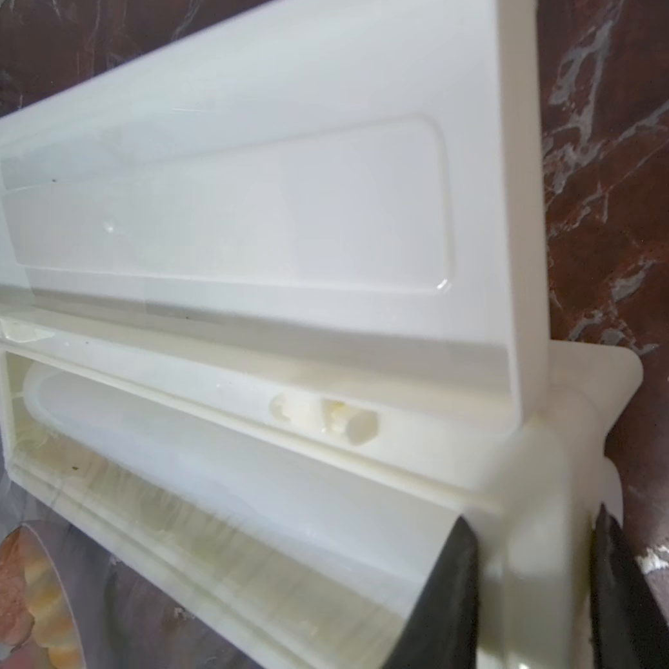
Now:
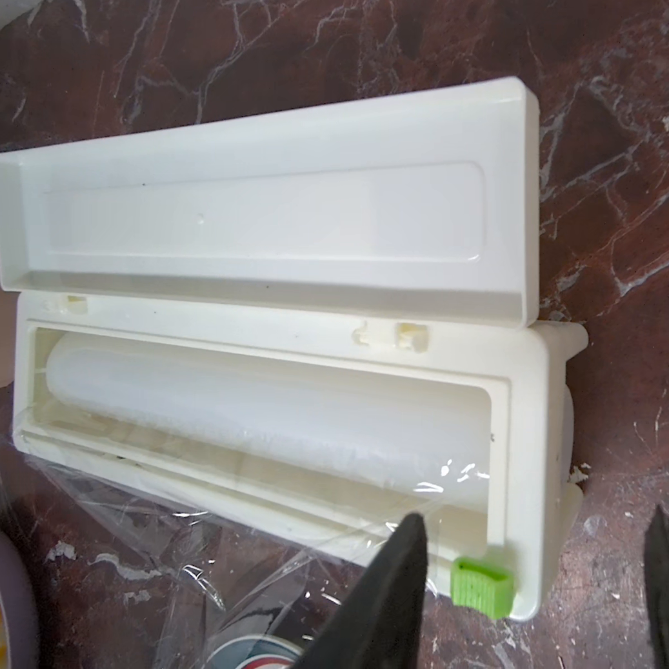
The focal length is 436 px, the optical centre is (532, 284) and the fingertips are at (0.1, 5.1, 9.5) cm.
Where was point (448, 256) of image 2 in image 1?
[402, 283]
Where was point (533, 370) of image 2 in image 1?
[542, 489]
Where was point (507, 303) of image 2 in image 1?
[489, 364]
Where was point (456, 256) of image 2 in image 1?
[414, 283]
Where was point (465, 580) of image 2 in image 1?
out of view
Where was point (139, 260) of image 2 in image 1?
[73, 276]
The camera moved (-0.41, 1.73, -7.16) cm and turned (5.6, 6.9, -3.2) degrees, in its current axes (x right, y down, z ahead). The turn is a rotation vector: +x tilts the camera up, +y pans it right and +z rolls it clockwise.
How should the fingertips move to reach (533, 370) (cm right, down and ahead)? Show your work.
Same point in image 1: (542, 489)
Lens distortion: small
Without the rotation = (542, 489) rotated by (-5.6, -6.9, 3.2) degrees = (475, 544)
Parallax in y = 544 - 370 = 174 px
Pixels from centre = 544 - 284 = 260 px
Depth = (focal length * move down - pixels from centre * move ahead) / parallax = (436 * 1.73 - 260 * (-7.16)) / 174 = (754.28 - (-1861.6)) / 174 = 2615.88 / 174 = 15.0 cm
Right of the camera ≈ 0.0 cm
Down from the camera ≈ 2.8 cm
From the fingertips = (right, down, depth) - fingertips = (0.0, 2.8, 15.0) - (0.1, 5.1, 9.5) = (-0.1, -2.3, 5.5) cm
Would closing now pinch that exact spot? no
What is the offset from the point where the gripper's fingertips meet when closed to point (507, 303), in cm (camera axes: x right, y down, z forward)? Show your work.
Same point in image 1: (489, 364)
Lens distortion: small
Without the rotation = (489, 364) rotated by (-5.6, -6.9, 3.2) degrees = (428, 407)
Parallax in y = 407 - 303 = 104 px
Pixels from centre = 407 - 284 = 123 px
Depth = (focal length * move down - pixels from centre * move ahead) / parallax = (436 * 1.73 - 123 * (-7.16)) / 104 = (754.28 - (-880.68)) / 104 = 1634.96 / 104 = 15.7 cm
Right of the camera = (x - centre x) * depth / focal length = (507 - 532) * 15.7 / 436 = -0.9 cm
Down from the camera = (y - centre y) * depth / focal length = (303 - 284) * 15.7 / 436 = 0.7 cm
From the fingertips = (right, down, depth) - fingertips = (-0.9, 0.7, 15.7) - (0.1, 5.1, 9.5) = (-1.0, -4.4, 6.2) cm
Would closing now pinch that exact spot? no
